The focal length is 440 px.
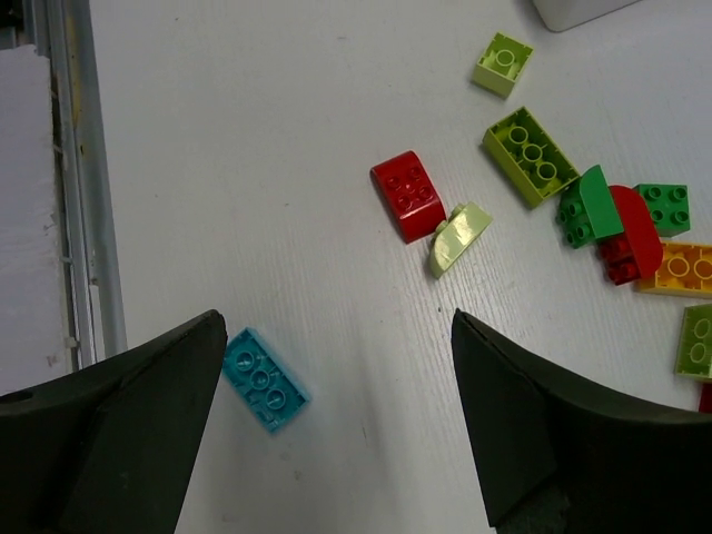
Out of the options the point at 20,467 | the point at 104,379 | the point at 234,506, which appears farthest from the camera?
the point at 234,506

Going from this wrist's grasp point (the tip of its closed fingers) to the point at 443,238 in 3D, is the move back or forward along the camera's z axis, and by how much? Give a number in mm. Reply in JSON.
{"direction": "forward", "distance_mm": 133}

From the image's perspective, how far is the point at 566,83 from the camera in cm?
33.0

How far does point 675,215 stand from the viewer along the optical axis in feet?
0.93

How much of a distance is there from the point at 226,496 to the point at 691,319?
0.33 metres

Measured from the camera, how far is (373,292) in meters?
0.31

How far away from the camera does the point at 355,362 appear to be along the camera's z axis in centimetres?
30.2

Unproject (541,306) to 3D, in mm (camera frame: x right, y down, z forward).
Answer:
(128, 23, 301)

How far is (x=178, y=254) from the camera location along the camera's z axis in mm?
325

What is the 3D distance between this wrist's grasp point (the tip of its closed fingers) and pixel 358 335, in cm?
15.9

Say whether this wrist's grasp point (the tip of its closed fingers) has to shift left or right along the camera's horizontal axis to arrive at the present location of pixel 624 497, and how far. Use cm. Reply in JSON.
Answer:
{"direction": "right", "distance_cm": 4.3}

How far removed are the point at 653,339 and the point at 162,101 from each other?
0.41 m

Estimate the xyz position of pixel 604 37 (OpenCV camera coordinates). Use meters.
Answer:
(0.193, -0.184, 0.335)

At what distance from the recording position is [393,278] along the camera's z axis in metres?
0.31

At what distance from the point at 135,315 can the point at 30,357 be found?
0.08 metres

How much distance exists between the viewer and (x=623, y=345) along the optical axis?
0.962ft

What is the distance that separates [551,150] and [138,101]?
1.054ft

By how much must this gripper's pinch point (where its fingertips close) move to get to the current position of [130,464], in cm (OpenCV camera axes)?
(-4.1, 2.3, -6.0)

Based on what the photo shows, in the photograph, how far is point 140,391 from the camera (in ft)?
0.31

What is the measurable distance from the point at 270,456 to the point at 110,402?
0.770 feet

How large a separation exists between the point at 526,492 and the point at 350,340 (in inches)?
8.69

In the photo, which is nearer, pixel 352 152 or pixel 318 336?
pixel 318 336

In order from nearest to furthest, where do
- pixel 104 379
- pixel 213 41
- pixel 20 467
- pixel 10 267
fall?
pixel 20 467
pixel 104 379
pixel 10 267
pixel 213 41

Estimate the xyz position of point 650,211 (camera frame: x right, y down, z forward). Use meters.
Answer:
(0.195, -0.041, 0.286)

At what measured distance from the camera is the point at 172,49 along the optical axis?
35.8cm

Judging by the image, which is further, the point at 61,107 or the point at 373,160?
the point at 61,107

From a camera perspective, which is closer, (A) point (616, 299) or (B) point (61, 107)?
(A) point (616, 299)
